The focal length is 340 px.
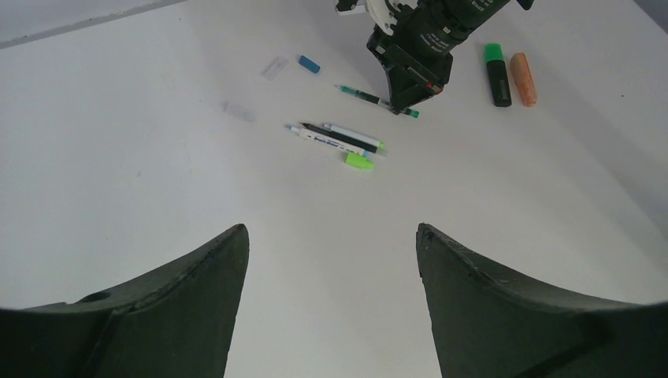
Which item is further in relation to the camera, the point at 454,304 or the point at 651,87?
the point at 651,87

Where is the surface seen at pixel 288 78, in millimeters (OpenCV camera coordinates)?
(-66, -157, 476)

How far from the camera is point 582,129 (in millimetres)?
491

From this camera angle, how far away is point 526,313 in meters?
0.063

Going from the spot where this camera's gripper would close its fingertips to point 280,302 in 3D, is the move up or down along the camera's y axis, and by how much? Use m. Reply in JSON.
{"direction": "down", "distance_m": 0.107}

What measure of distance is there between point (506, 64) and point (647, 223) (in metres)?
0.293

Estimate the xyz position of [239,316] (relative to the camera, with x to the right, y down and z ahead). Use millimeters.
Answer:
(-104, 137, 364)

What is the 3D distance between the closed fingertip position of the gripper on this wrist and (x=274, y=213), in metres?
0.268

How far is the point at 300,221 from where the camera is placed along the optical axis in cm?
40.6

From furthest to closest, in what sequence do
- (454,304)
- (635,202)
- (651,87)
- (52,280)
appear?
(651,87) → (635,202) → (52,280) → (454,304)

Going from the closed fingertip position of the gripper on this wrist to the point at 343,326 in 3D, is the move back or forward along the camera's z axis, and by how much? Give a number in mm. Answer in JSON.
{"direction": "forward", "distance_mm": 220}

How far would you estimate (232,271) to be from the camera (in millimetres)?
126

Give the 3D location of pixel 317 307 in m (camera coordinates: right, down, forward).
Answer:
(-0.020, 0.130, 0.374)

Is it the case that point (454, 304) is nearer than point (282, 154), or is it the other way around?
point (454, 304)

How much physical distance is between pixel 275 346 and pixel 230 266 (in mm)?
273

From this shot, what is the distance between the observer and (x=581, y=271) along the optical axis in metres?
0.415

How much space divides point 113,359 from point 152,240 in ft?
1.200

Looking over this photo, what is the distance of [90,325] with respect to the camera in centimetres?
5.4

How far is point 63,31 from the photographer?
47.3 centimetres

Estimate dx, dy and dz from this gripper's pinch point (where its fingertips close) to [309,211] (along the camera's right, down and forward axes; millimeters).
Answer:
(-31, 8, 262)

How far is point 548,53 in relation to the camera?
538 mm

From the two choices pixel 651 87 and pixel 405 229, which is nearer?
pixel 405 229

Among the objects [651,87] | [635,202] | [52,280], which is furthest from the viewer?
[651,87]

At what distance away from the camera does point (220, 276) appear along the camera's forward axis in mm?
113

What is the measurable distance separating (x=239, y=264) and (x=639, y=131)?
0.621 metres

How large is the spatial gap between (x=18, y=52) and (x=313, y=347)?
1.790 ft

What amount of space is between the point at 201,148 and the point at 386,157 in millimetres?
238
